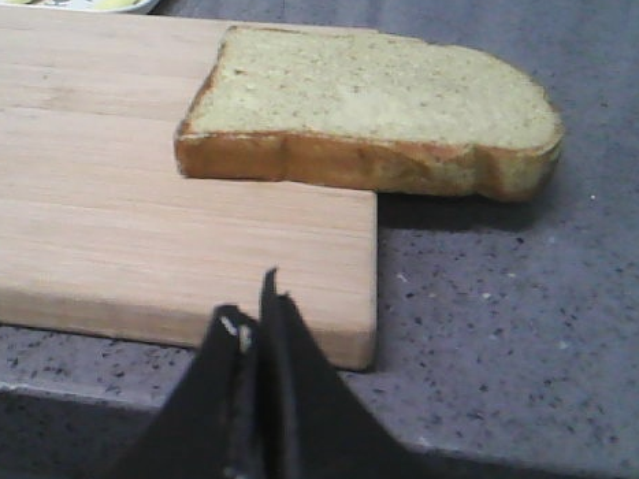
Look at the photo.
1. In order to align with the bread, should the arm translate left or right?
right
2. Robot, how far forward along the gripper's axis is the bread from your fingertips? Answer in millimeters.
154
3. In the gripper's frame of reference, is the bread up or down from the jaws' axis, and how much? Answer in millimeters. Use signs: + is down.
-1
